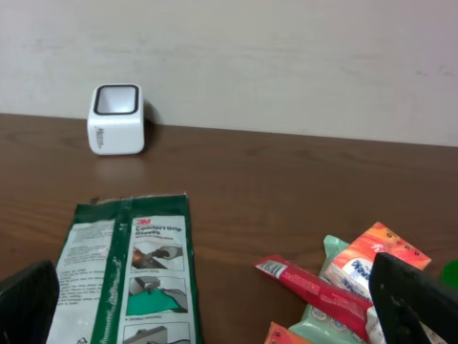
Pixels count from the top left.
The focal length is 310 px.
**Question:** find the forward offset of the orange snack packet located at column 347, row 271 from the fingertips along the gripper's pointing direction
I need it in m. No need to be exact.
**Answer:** about 0.13 metres

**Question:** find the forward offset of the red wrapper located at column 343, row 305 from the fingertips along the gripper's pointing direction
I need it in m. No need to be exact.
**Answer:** about 0.11 metres

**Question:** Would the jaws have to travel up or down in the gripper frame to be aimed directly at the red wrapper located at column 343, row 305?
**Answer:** down

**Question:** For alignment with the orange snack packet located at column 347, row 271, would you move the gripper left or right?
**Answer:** right

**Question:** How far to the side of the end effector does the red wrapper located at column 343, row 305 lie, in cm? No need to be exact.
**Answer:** right: 11 centimetres

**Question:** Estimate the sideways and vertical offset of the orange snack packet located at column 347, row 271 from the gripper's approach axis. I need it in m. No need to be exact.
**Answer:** right: 0.11 metres and down: 0.11 metres

